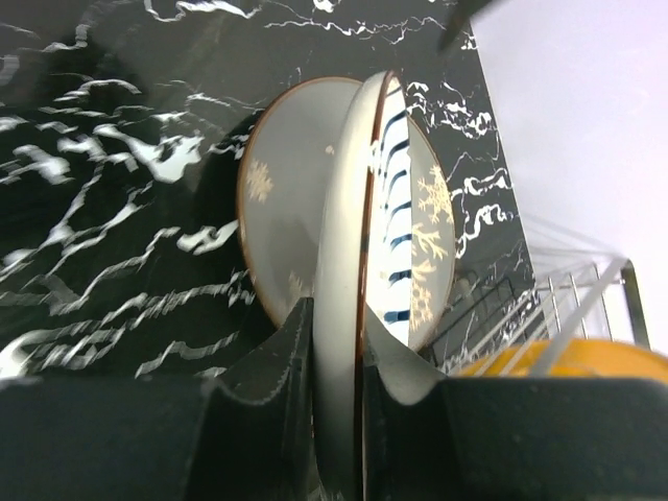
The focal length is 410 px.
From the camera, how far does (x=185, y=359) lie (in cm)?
24.0

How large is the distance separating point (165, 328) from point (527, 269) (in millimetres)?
459

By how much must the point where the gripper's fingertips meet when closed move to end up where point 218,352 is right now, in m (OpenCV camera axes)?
(-0.072, 0.041, 0.104)

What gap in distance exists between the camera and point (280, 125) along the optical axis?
25.7cm

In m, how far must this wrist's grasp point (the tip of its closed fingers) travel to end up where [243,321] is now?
0.13

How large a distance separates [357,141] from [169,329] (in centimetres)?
17.2

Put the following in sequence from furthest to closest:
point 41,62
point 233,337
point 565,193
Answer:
1. point 565,193
2. point 233,337
3. point 41,62

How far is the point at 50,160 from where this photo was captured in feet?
0.67

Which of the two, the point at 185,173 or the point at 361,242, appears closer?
the point at 361,242

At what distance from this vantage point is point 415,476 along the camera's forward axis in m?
0.04

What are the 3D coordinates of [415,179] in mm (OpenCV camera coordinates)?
(68, -66, 358)

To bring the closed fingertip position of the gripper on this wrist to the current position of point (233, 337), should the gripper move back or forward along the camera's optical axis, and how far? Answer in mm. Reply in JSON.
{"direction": "forward", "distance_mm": 112}

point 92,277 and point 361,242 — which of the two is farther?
point 92,277

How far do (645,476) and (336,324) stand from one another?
0.266 feet

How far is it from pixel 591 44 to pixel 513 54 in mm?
81

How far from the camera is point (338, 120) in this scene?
0.968ft

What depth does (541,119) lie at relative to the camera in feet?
1.55

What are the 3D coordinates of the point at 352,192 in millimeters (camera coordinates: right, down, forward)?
(4, -17, 115)

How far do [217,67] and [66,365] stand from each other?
0.653 ft

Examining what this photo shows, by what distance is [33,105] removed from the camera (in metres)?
0.20

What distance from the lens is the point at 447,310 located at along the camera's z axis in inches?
16.21

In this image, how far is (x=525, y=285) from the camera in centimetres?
52.7

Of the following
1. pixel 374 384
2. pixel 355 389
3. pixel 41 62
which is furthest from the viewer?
pixel 41 62

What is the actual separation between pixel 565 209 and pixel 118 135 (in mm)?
475

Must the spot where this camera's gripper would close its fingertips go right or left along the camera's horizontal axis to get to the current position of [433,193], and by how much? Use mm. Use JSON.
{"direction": "right", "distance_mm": 87}

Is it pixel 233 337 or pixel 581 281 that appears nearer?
pixel 233 337

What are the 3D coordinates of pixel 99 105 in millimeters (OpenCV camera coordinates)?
(-130, -81, 220)
